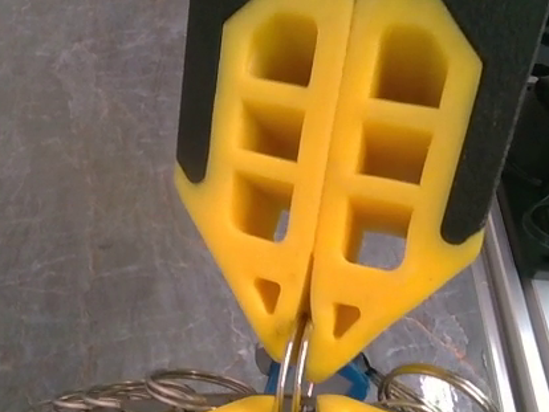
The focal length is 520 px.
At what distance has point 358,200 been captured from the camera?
3.27 inches

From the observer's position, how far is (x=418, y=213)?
0.079 meters

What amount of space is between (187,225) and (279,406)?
0.257 m

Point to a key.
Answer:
[361,379]

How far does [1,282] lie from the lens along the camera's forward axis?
0.300 metres

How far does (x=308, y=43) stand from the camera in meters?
0.085

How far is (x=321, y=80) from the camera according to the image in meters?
0.080

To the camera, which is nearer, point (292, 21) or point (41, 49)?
point (292, 21)

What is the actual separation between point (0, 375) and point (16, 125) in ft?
0.625

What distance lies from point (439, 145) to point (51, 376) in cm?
25.6

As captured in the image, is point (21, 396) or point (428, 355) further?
point (428, 355)

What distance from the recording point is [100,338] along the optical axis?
283 mm

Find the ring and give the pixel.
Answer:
[296, 376]

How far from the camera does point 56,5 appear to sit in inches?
18.98

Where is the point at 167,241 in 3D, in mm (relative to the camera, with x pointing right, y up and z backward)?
(-66, -23, -327)

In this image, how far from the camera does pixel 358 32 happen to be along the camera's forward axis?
0.078m

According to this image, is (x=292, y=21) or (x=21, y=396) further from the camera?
(x=21, y=396)

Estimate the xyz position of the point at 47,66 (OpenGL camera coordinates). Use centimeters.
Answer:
(-18.2, 11.1, -42.6)
